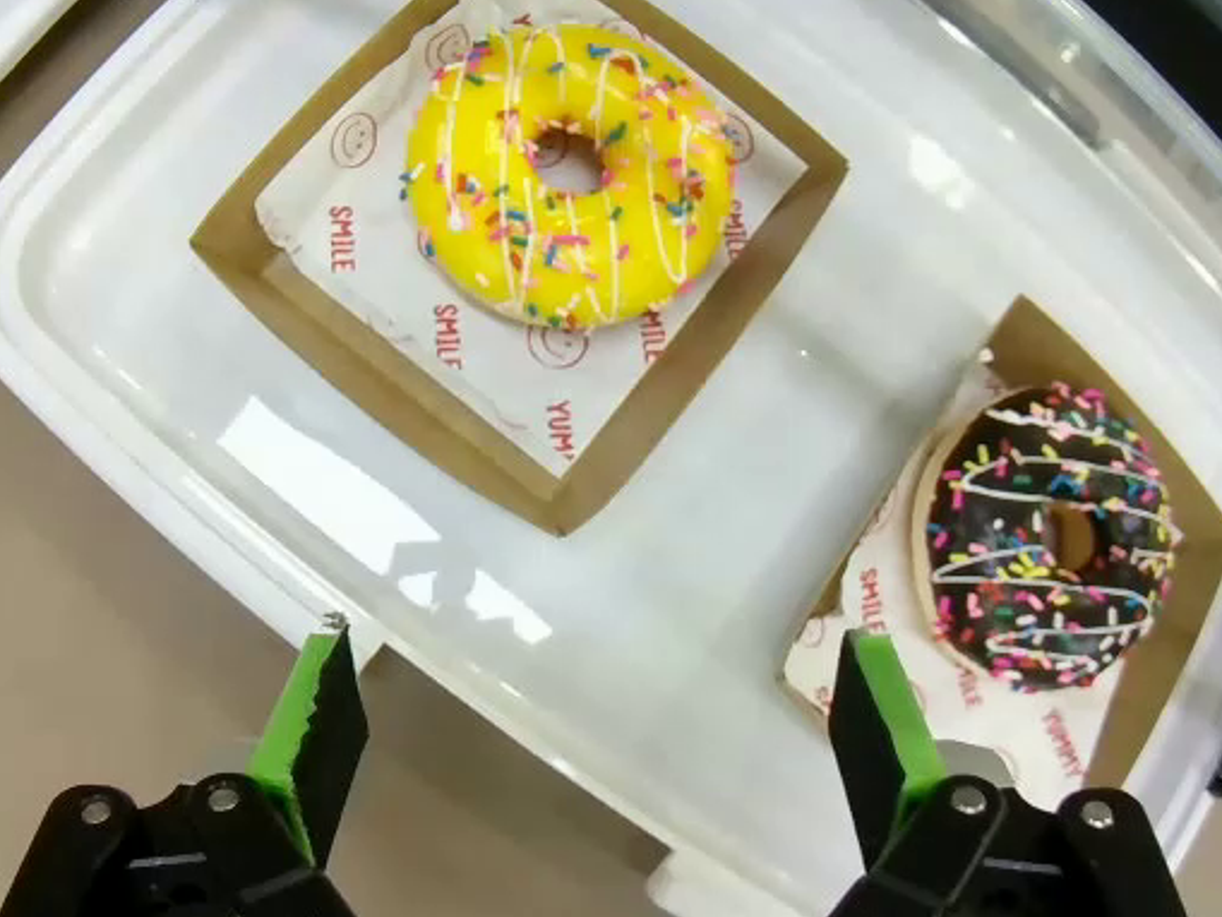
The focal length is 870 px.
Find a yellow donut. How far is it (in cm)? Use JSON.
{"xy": [555, 258], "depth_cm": 22.6}
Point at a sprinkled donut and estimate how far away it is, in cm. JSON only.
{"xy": [1045, 478], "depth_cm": 22.8}
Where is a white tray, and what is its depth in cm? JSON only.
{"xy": [618, 646], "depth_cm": 24.4}
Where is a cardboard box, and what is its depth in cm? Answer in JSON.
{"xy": [337, 342], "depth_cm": 24.4}
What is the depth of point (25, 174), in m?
0.224
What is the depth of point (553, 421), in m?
0.252
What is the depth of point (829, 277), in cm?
27.1
